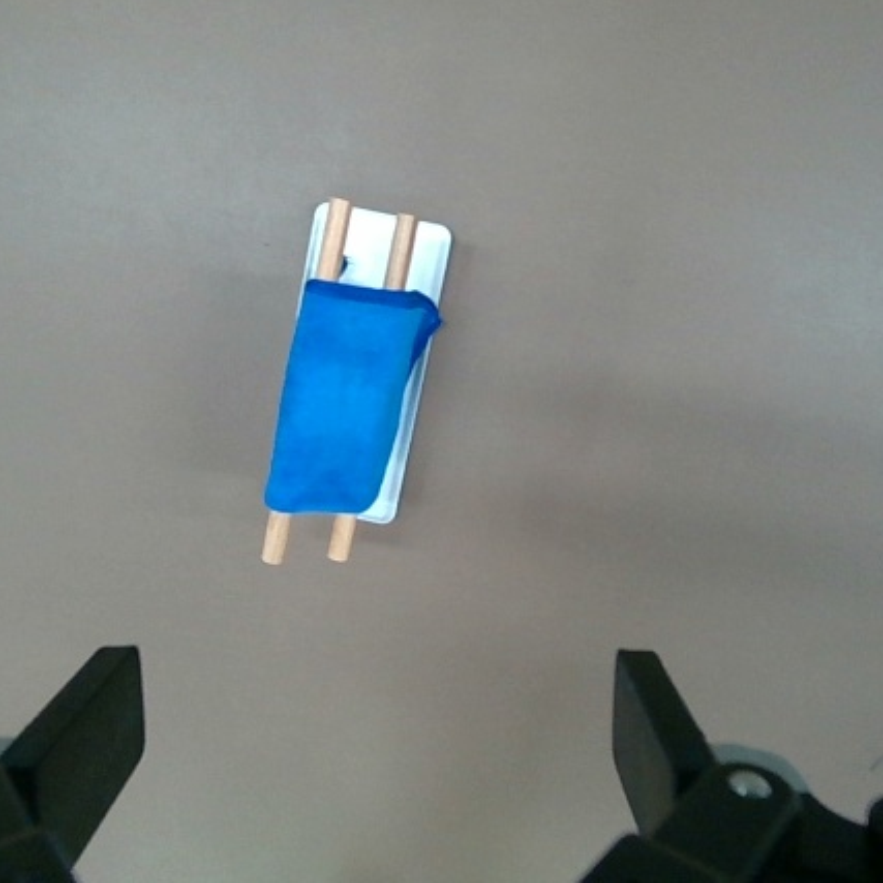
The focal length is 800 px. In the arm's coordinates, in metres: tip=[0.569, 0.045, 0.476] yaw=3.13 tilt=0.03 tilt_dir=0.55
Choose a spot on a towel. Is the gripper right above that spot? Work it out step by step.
Towel: pixel (360, 336)
Going straight down, the gripper lands at: (431, 410)
Gap right in the picture: about -0.041 m
Gap up in the picture: about 0.065 m
Picture right, in the arm's axes = (cos(yaw), sin(yaw)) = (cos(3.13), sin(3.13)) = (-1.000, 0.012)
Picture up, in the arm's axes = (-sin(yaw), cos(yaw)) = (-0.012, -1.000)
Move = gap right * picture right + gap up * picture up = -0.041 * (-1.000, 0.012) + 0.065 * (-0.012, -1.000) = (0.040, -0.065) m
Goal = tip + move = (0.569, 0.045) + (0.040, -0.065) = (0.609, -0.020) m
Distance to move = sqrt(0.040^2 + (-0.065)^2) = 0.076 m
Lined up (within 0.02 m)? 0.076 >= 0.02, so no
